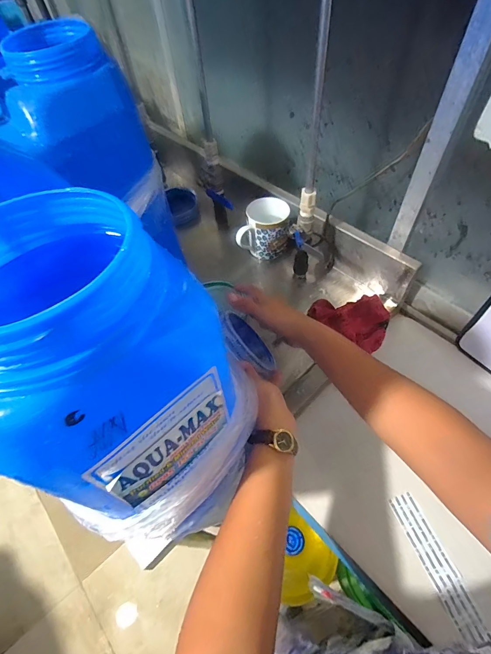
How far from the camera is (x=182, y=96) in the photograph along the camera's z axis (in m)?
0.87

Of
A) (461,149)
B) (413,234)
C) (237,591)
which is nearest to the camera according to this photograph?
(237,591)

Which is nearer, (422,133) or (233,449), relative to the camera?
(233,449)

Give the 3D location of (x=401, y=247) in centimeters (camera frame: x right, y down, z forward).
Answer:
(28.5, -14.6, 61.6)

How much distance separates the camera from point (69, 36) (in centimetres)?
41.5

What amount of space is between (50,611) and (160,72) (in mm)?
1674

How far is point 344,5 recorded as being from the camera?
0.49 meters

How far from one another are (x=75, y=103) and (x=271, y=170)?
479mm

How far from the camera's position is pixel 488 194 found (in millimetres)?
468

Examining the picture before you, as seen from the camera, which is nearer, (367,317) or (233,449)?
(233,449)

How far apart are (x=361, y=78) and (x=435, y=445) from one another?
54.9 cm

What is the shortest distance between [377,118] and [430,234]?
20.9 centimetres

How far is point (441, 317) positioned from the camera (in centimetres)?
64.1

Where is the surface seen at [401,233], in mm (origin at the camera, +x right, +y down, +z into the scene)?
(278, -167, 600)

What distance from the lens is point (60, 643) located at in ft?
3.45

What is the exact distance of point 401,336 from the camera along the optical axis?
27.21 inches

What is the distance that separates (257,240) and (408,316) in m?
0.35

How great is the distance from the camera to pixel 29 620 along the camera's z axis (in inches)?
43.52

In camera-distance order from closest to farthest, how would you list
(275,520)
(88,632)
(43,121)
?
1. (275,520)
2. (43,121)
3. (88,632)

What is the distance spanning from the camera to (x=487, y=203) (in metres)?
0.48

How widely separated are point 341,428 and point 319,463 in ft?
0.22

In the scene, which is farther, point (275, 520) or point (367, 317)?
point (367, 317)

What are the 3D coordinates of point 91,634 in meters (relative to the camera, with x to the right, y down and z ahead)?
(-0.493, 0.982, 1.075)
